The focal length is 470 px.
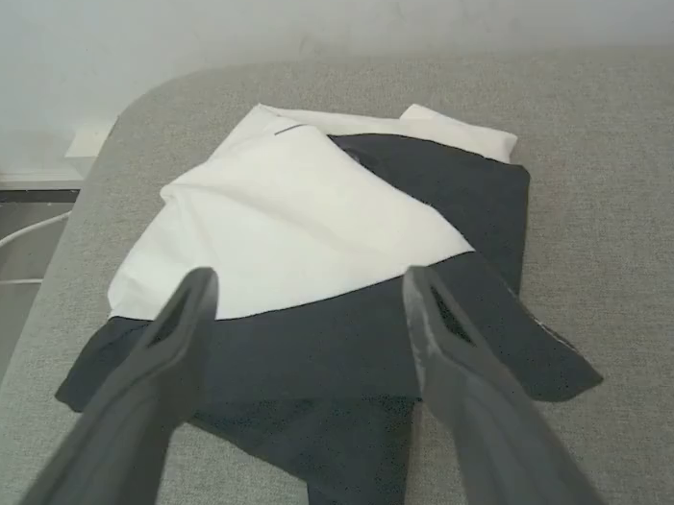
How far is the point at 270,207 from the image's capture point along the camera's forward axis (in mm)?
233

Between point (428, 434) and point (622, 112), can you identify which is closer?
point (428, 434)

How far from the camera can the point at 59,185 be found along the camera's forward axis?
869mm

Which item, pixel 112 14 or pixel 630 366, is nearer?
pixel 630 366

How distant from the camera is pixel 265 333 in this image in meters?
0.209

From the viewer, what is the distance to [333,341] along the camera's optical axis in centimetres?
19.7

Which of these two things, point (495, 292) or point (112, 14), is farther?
point (112, 14)

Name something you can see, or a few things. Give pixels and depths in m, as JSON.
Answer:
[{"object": "garment", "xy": [312, 262], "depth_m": 0.210}]

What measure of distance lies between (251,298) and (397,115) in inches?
7.43

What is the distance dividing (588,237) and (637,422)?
0.311ft

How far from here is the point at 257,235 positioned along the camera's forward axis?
0.226m

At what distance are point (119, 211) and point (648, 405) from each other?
1.095ft

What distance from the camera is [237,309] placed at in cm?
22.0

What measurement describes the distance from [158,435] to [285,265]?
14.2 cm

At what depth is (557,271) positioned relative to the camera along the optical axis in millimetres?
252

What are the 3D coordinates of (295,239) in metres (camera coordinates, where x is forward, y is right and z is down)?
(0.217, -0.019, -0.006)

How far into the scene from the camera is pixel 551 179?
0.285 meters

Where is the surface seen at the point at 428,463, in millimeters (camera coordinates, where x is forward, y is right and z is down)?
(217, 39, 92)
